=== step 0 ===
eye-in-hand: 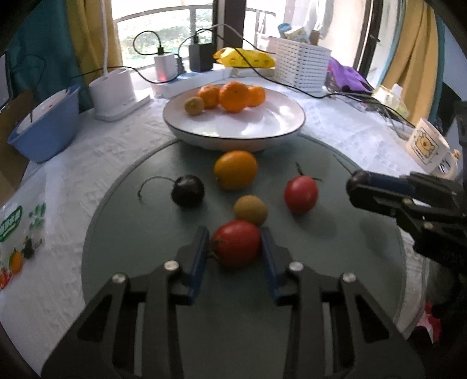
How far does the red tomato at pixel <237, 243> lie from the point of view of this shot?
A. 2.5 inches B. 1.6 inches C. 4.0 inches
C. 4.0 inches
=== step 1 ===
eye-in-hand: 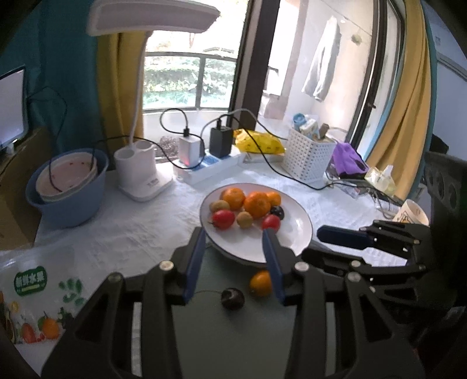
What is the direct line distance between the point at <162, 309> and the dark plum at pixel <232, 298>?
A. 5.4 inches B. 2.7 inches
A. 5.4 inches
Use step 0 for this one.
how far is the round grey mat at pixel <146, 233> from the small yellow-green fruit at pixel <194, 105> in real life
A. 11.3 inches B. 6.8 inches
B. 6.8 inches
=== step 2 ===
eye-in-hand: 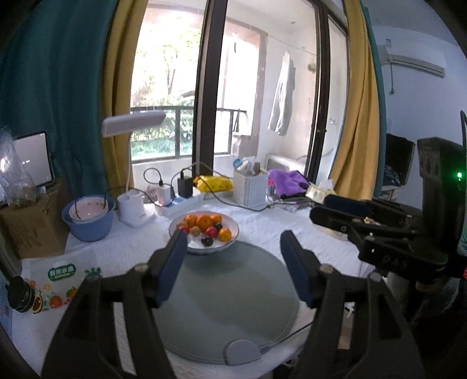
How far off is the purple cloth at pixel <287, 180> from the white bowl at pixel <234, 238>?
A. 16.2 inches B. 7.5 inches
A. 16.2 inches
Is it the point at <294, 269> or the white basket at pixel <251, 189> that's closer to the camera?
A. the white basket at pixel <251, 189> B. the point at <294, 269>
B. the point at <294, 269>
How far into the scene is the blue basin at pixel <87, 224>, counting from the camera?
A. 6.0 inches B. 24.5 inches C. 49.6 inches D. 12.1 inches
D. 12.1 inches
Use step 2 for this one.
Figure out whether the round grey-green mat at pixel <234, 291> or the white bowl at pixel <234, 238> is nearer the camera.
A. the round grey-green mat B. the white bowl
A. the round grey-green mat
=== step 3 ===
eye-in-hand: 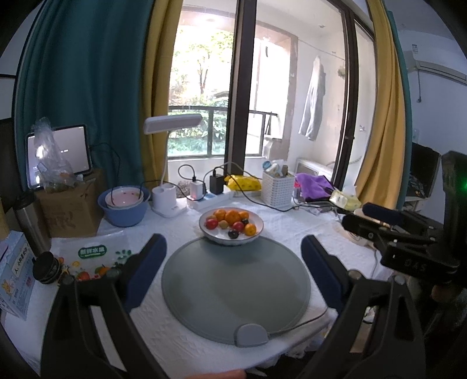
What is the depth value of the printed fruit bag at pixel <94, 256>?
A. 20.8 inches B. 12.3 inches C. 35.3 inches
B. 12.3 inches
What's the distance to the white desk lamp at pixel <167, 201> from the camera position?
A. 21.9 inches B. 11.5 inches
A. 21.9 inches
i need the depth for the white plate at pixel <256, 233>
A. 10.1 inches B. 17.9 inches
B. 17.9 inches
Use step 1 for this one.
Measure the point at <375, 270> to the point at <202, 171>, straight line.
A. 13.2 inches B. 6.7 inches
A. 13.2 inches
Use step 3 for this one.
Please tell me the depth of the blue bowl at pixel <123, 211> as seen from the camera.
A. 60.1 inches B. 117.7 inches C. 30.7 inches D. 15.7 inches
D. 15.7 inches
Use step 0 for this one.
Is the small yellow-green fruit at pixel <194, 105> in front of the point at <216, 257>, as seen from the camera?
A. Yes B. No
B. No
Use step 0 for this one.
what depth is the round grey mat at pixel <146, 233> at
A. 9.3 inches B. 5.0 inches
B. 5.0 inches
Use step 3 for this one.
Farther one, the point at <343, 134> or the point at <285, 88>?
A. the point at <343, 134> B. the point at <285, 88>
B. the point at <285, 88>
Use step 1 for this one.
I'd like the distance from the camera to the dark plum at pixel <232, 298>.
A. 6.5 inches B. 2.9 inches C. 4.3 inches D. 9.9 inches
A. 6.5 inches
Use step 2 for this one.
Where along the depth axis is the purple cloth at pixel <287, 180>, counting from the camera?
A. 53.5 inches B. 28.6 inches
B. 28.6 inches
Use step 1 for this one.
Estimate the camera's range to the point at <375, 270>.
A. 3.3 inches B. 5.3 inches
A. 3.3 inches
